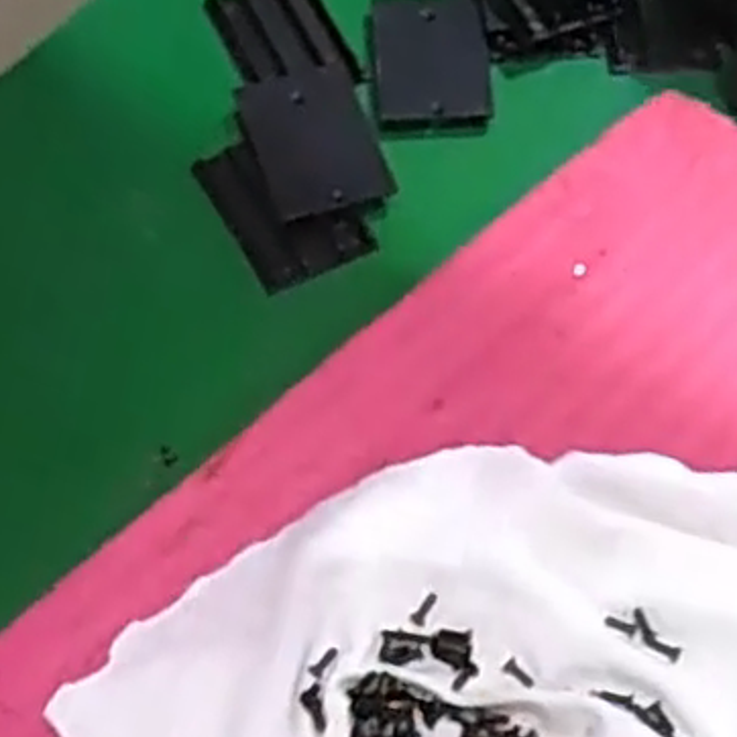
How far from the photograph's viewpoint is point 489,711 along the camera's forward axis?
30.0cm

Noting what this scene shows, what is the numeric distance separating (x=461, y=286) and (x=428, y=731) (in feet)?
0.412

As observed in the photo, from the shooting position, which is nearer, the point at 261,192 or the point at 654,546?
the point at 654,546

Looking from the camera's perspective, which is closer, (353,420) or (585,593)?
(585,593)

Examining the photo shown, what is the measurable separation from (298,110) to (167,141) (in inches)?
1.60

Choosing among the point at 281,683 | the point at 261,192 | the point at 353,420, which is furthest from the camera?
the point at 261,192

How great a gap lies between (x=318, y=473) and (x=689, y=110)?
16.8 cm

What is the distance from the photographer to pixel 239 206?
1.295ft

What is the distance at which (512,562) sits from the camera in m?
0.318

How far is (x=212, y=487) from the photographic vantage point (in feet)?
1.114

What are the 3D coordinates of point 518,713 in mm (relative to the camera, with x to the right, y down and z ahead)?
(34, 78, 297)

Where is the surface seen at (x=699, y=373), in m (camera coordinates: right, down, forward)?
(0.090, 0.001, 0.355)

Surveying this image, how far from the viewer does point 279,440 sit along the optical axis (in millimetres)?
344

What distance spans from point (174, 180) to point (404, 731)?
185 mm

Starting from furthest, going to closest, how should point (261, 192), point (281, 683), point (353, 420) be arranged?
point (261, 192)
point (353, 420)
point (281, 683)

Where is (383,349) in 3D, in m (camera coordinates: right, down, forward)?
(0.004, -0.005, 0.355)

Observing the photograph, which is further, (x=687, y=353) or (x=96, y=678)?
(x=687, y=353)

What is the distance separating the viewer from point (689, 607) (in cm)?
31.0

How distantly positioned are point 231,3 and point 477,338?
15.1 cm

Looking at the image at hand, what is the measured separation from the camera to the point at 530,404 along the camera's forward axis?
34.8 cm

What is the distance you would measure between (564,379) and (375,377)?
0.166 feet

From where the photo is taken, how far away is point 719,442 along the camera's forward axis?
0.342 metres

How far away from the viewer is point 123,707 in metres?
0.306
